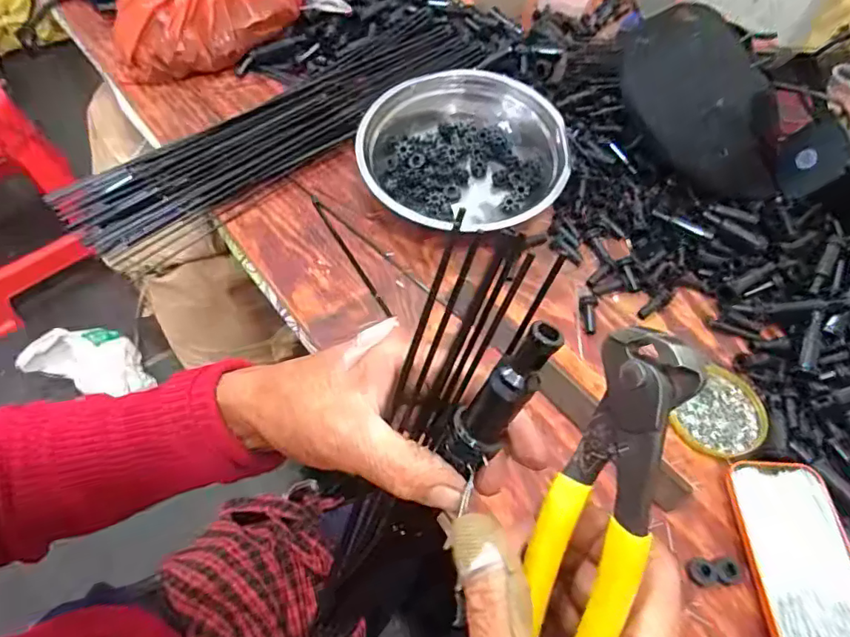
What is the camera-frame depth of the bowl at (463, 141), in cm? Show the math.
Edge pixels: (355, 152), (570, 152)
Real span parallel to the image plane: about 23.9 cm
Span in pixels = 570 - 355 = 215 px
Focal length: about 520 px
Distance from the camera = focal length * real span / span in pixels = 520 * 23.9 / 215 = 57.8 cm
